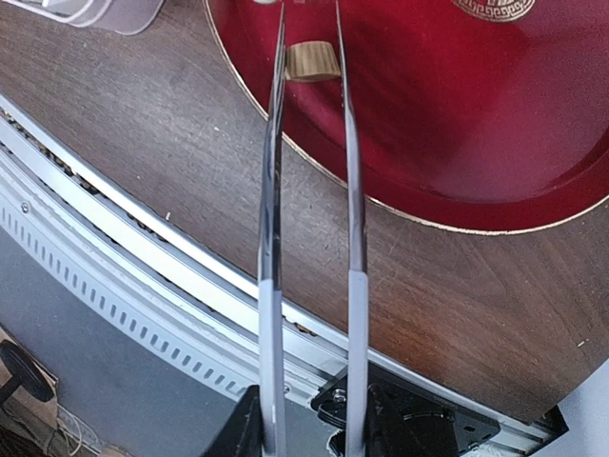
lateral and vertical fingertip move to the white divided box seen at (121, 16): 10.2 centimeters left, then 13.8 centimeters up.
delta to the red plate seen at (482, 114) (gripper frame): 9.4 centimeters right, then 8.2 centimeters up, then 10.3 centimeters forward.
